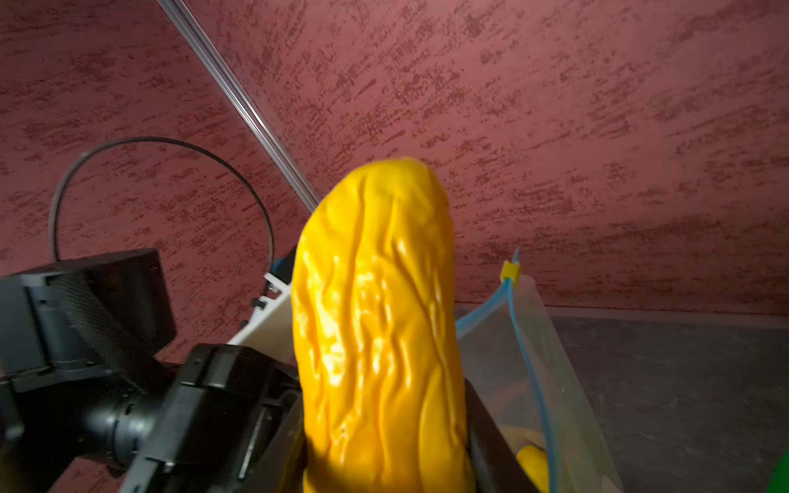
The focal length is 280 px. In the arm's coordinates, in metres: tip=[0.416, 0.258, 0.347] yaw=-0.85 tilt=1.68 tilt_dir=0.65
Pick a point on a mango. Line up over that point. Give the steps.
Mango: pixel (375, 321)
Where the gripper would land: (391, 399)
Error right in the picture ≈ 0.017 m (measured parallel to the ground, though from here the point appears left of the landing spot)
Error up in the picture ≈ -0.014 m (measured parallel to the ground, though from here the point appears above the landing spot)
Picture right, in the arm's axes = (cos(yaw), sin(yaw)) = (cos(-0.85), sin(-0.85)) = (0.660, -0.751)
Picture up, in the arm's axes = (-sin(yaw), cos(yaw)) = (0.751, 0.660)
Move = error right × picture right + error up × picture up = 0.017 × (0.660, -0.751) + (-0.014) × (0.751, 0.660) = (0.001, -0.022) m
Goal = tip + move = (0.416, 0.258) + (0.001, -0.022) = (0.417, 0.236) m
Length of the move = √(0.001² + (-0.022)²) = 0.022 m
Lined up already (within 0.02 m)? 0.022 ≥ 0.02, so no
